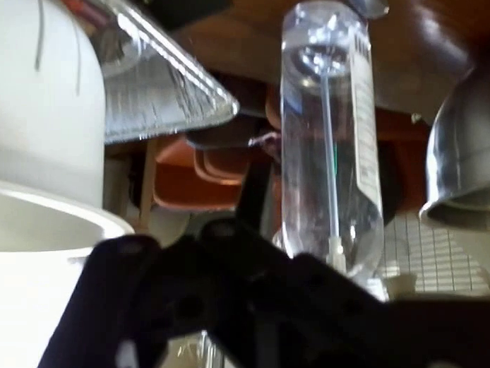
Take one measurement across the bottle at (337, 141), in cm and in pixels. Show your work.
True span ≈ 6.6 cm
Edges: (280, 142), (376, 141)
Apparent span = √((376 − 280)² + (142 − 141)²) = 96 px
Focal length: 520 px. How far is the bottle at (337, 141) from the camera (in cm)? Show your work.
Depth = focal length × true span ÷ apparent span = 520 × 6.6 ÷ 96 = 35.8 cm
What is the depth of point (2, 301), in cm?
363.9
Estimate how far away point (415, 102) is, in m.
0.563
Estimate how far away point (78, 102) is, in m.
0.273
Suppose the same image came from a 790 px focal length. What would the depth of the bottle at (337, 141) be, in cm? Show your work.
Depth = focal length × true span ÷ apparent span = 790 × 6.6 ÷ 96 = 54.3 cm
